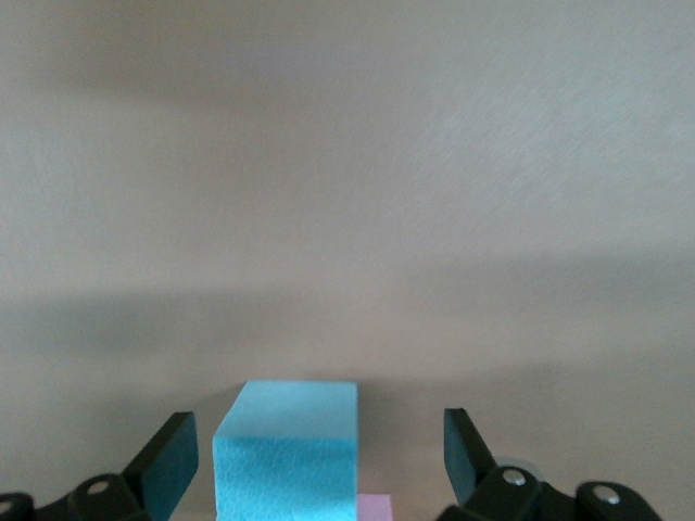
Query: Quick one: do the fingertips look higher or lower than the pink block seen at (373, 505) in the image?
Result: higher
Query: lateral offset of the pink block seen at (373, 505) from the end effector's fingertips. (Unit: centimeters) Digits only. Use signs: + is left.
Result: -2.4
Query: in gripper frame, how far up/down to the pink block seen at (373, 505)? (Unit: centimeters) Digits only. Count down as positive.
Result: 7.9
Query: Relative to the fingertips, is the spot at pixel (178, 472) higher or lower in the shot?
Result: lower
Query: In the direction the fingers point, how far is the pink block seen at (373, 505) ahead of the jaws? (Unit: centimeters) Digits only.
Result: 5.4
